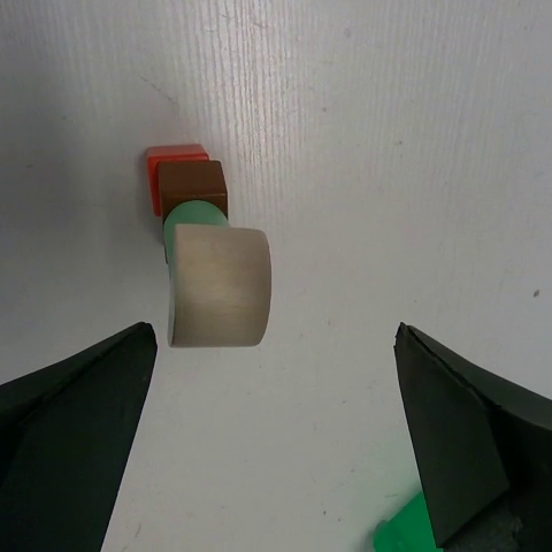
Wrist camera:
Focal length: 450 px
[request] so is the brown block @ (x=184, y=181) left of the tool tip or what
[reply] yes
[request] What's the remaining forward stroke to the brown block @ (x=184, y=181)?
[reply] approximately 0.083 meters
